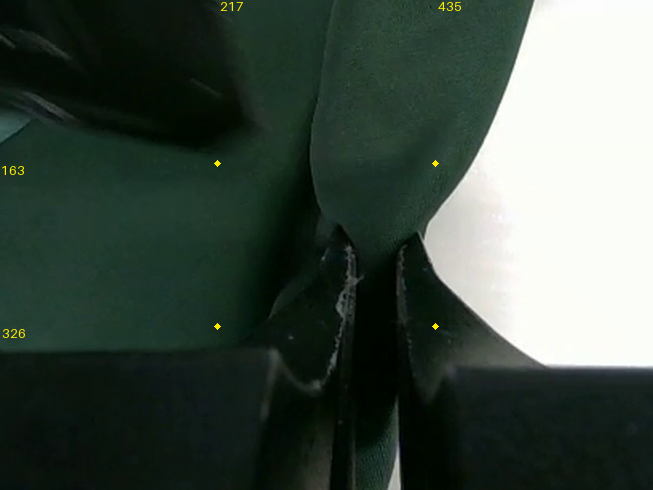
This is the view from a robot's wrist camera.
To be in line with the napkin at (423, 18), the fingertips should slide 1.1 centimeters to the right.
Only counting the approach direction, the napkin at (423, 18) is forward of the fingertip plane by 3.6 centimeters.
